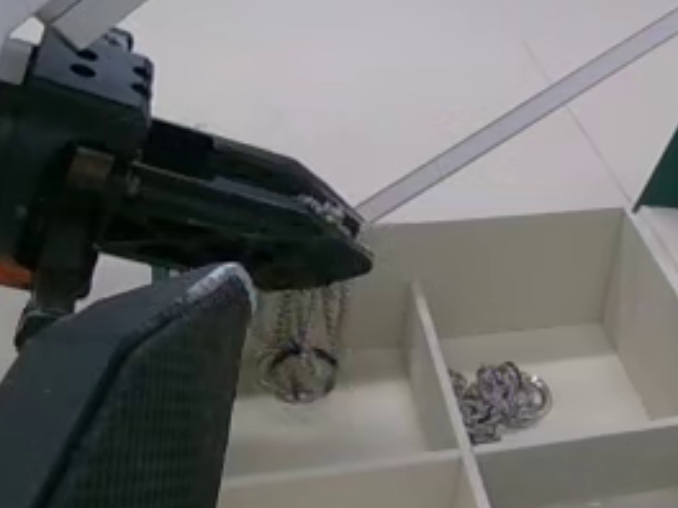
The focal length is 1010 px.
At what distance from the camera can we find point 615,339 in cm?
36.1

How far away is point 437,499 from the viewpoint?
0.299 meters

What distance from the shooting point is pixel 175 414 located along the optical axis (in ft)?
0.279

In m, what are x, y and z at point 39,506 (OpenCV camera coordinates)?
(-0.018, 0.015, 0.066)

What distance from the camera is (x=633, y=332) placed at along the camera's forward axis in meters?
0.346

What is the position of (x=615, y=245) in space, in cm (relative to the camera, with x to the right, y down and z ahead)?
(10.0, -0.3, 35.6)

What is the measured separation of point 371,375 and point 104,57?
147 mm

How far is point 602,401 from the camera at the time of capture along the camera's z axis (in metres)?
0.347

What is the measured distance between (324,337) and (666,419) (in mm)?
116

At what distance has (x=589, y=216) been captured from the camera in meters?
0.350

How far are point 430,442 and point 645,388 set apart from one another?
0.079m

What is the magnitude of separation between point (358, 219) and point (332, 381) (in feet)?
0.221

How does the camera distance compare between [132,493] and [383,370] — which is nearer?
[132,493]

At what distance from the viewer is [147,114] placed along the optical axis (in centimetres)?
26.0

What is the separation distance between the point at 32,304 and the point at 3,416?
20.5 cm

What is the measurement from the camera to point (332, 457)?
332 millimetres

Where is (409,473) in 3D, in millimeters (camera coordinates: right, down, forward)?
(21, 63, 292)

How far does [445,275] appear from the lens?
0.353 metres

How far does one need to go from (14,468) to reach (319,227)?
0.219 m
